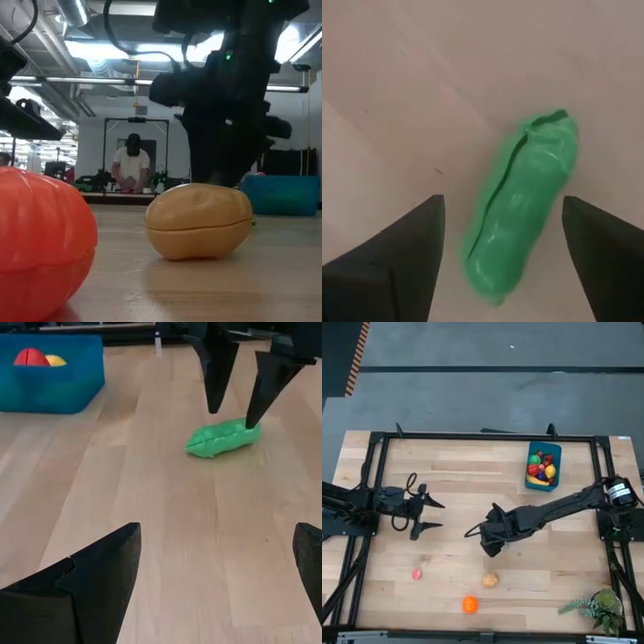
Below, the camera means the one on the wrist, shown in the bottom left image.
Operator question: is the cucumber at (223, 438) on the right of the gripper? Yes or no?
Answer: yes
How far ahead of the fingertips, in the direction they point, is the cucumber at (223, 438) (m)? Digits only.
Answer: 0.200
